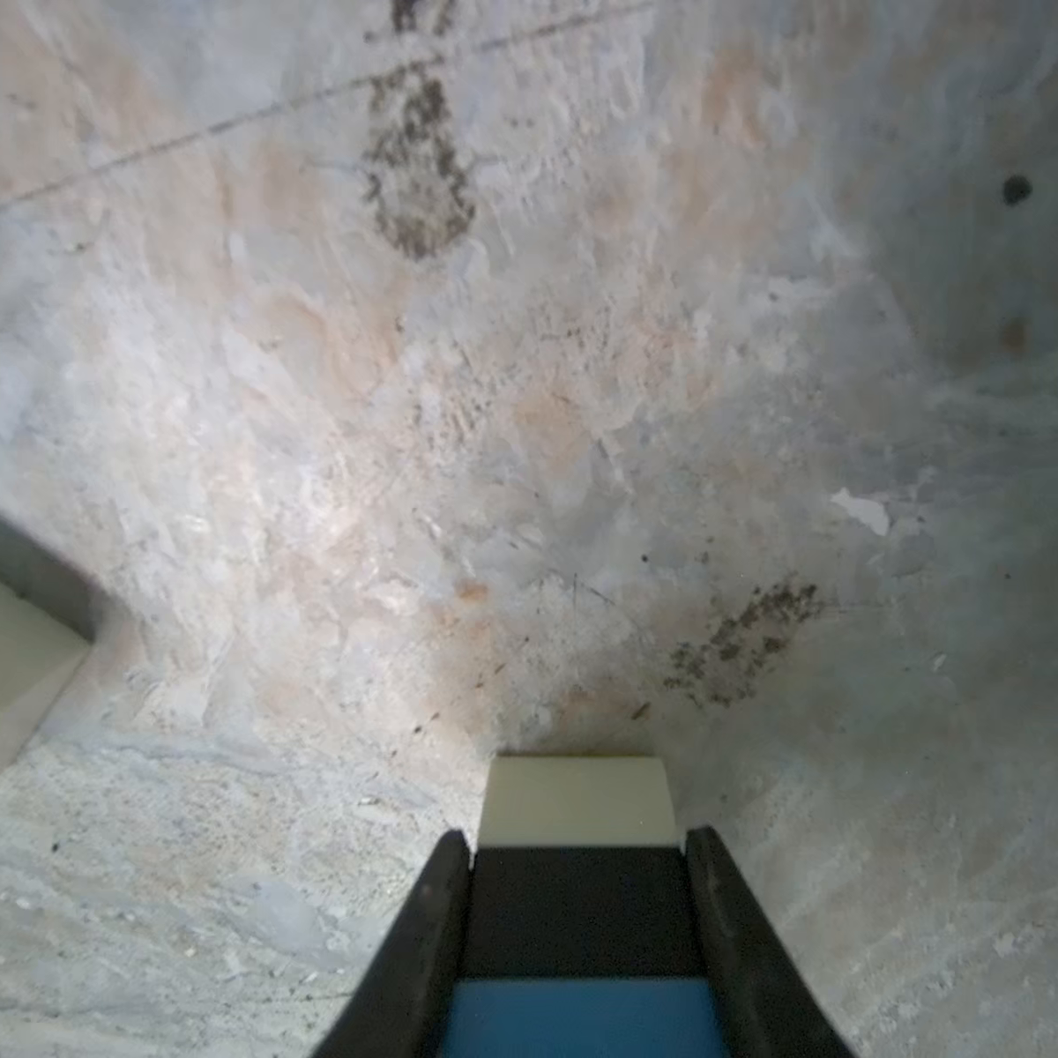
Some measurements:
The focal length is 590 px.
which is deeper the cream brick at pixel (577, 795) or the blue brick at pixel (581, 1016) the cream brick
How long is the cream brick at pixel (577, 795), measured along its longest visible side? 1.2 inches
